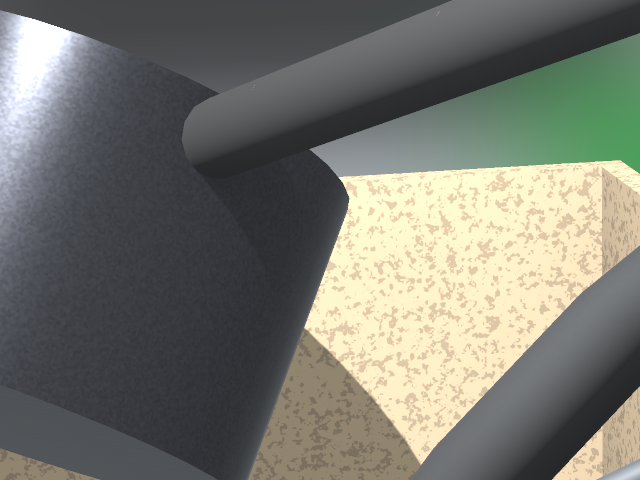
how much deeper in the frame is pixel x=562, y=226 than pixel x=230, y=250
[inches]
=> 6.9 inches.
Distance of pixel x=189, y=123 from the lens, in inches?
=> 23.5 inches.
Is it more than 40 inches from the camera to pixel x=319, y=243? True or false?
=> False.
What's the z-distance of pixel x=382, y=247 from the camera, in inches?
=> 30.5 inches.
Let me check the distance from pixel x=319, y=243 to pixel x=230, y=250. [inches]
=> 1.8 inches.
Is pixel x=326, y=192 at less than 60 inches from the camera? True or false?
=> True.
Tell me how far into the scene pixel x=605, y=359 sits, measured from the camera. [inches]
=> 10.0 inches.
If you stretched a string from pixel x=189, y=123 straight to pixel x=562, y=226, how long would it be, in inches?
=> 8.8 inches.
